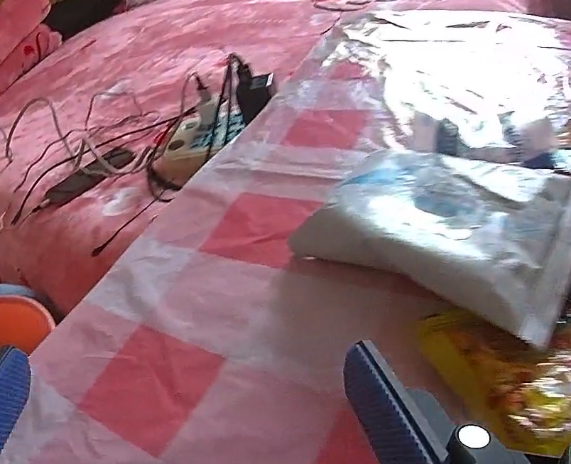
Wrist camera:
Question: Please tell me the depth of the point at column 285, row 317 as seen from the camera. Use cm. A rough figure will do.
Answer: 20 cm.

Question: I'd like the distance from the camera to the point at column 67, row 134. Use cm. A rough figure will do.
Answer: 73 cm.

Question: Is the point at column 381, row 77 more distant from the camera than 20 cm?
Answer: Yes.

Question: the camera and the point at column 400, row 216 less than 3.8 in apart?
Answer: No.

